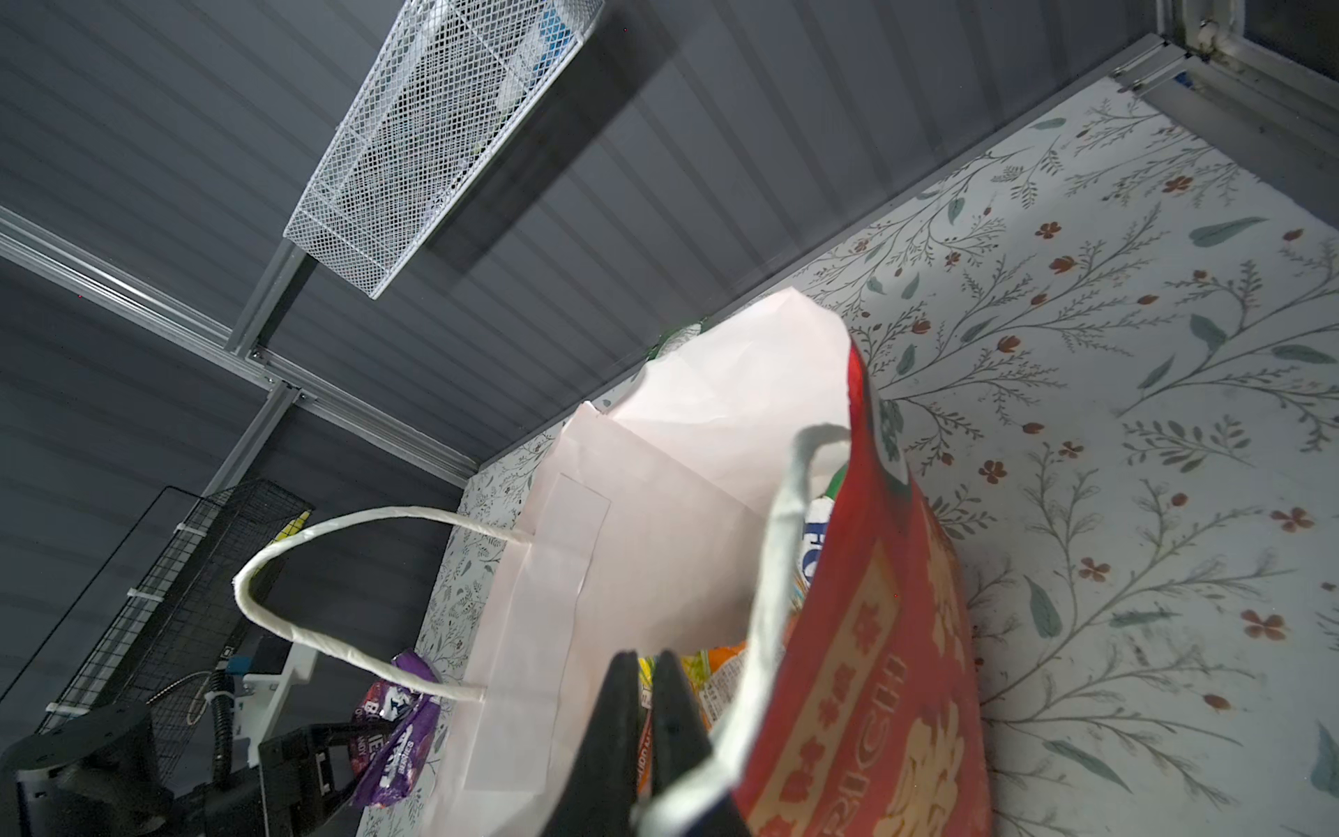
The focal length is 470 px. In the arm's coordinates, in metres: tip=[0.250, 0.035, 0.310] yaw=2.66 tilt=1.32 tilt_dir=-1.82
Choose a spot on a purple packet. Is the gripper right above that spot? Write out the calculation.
Purple packet: pixel (388, 759)
Where the gripper would land: (652, 678)
Gap right in the image ~ -0.409 m
Gap up in the image ~ 0.044 m (measured in the arm's xy plane; from this camera angle, the point appears below the landing spot)
Image right, in the arm's axes = (cos(yaw), sin(yaw)) = (cos(2.66), sin(2.66)) = (-0.886, 0.463)
Image up, in the arm's axes = (-sin(yaw), cos(yaw)) = (-0.463, -0.886)
Move = gap right * image right + gap up * image up = -0.409 * (-0.886, 0.463) + 0.044 * (-0.463, -0.886) = (0.342, -0.228) m
Target = tip + move = (0.250, 0.035) + (0.342, -0.228) = (0.592, -0.193) m
Distance to move = sqrt(0.342**2 + (-0.228)**2) = 0.411 m
Lined up (within 0.02 m)? 0.411 >= 0.02, so no
